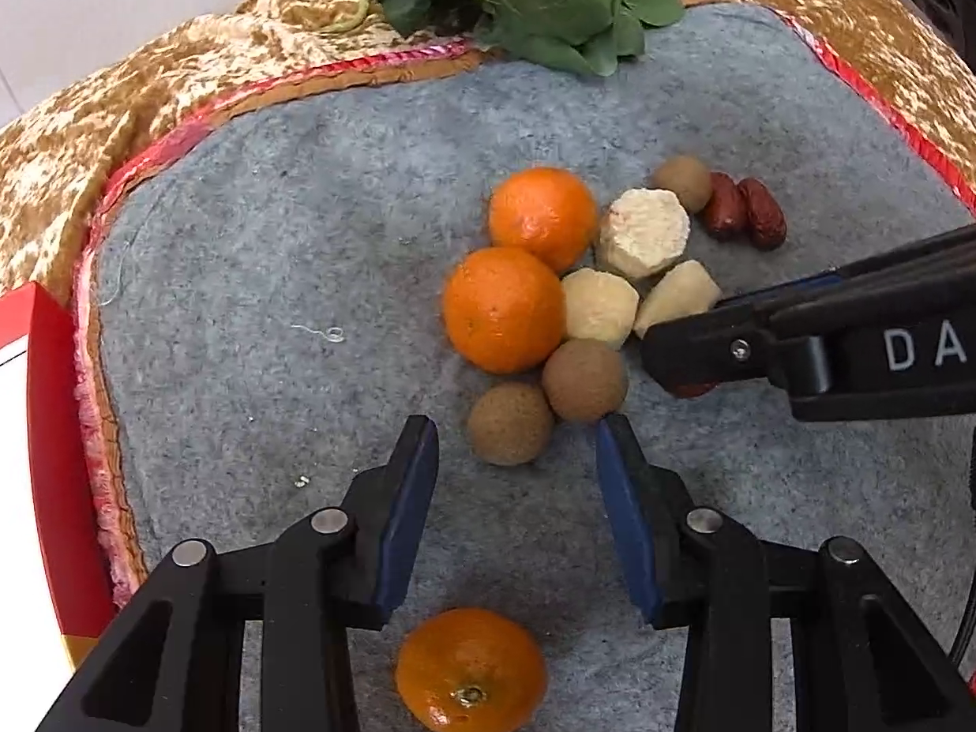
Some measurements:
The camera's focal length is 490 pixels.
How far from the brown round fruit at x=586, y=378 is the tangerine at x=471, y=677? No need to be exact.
0.08 m.
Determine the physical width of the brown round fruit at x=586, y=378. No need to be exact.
0.02 m.
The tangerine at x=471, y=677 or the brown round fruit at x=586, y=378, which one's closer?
The tangerine.
